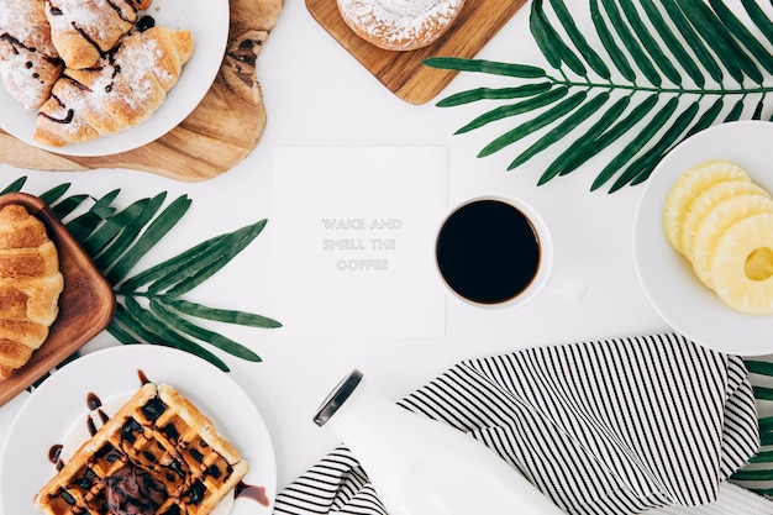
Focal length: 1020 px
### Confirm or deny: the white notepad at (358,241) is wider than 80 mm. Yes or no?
yes

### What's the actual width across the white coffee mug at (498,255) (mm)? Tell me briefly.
The estimated width of the white coffee mug at (498,255) is 86 mm.

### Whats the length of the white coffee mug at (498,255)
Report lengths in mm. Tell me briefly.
The longest measurement of the white coffee mug at (498,255) is around 121 mm.

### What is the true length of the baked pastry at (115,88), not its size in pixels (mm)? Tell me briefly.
The true length of the baked pastry at (115,88), not its pixel size, is 137 mm.

